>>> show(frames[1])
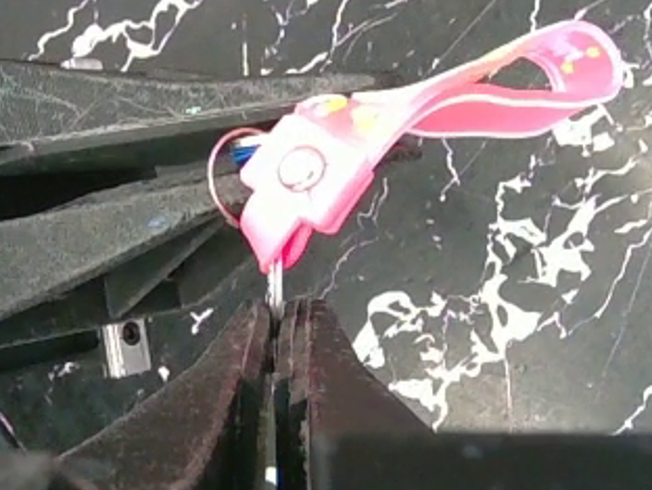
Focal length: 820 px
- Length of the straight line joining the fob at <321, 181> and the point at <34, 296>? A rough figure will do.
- About 2 inches.
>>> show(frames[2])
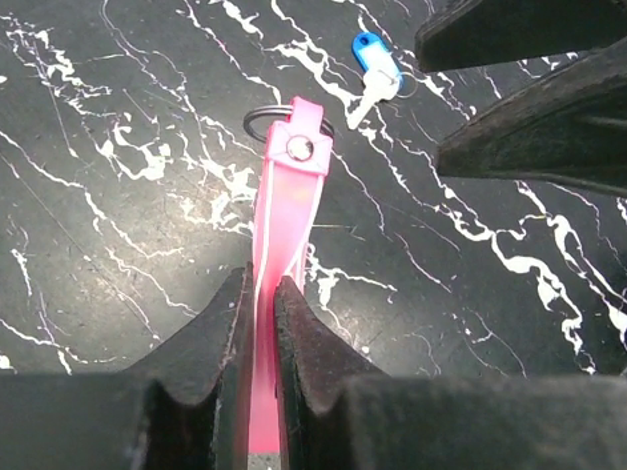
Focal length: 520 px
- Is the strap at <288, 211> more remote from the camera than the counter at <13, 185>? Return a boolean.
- False
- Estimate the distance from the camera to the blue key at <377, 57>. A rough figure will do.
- About 14 inches.
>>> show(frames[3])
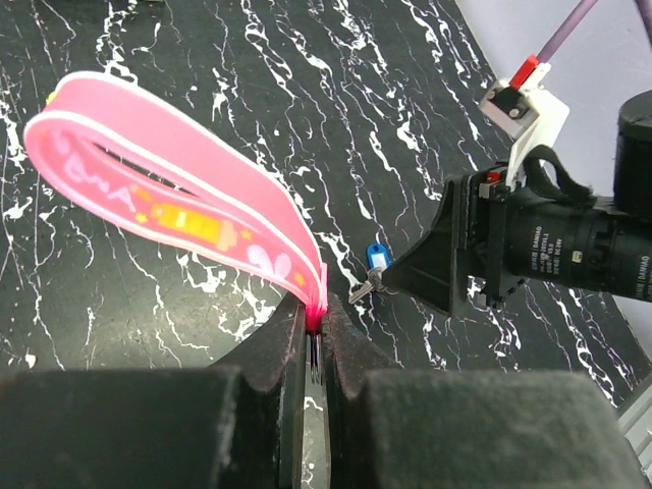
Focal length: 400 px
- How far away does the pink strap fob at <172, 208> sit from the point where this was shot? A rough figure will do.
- About 4 inches.
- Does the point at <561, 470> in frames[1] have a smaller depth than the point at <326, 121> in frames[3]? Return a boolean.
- True
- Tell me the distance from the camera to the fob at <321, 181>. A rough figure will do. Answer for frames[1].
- About 5 inches.
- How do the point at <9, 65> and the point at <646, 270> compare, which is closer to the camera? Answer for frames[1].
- The point at <9, 65>.
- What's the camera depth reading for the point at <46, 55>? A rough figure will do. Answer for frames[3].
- About 13 inches.
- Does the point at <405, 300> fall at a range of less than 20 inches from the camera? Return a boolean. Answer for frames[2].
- True
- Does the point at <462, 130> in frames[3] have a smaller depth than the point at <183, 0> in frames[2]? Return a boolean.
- False
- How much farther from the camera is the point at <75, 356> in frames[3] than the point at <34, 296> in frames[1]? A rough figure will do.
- 5 inches.
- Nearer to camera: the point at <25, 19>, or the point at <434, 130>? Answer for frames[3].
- The point at <25, 19>.
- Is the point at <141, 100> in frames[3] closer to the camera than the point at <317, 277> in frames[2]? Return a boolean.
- True
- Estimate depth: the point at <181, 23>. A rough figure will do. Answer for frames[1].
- About 16 inches.
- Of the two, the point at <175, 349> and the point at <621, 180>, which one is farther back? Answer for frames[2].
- The point at <621, 180>.
